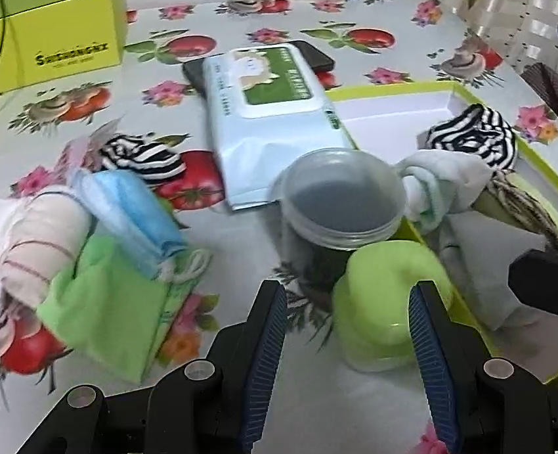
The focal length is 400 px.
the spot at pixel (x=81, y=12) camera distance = 14.5 inches
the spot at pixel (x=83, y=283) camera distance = 8.5 inches
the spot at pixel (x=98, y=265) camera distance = 9.1 inches
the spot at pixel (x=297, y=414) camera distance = 7.7 inches
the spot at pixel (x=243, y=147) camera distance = 9.9 inches
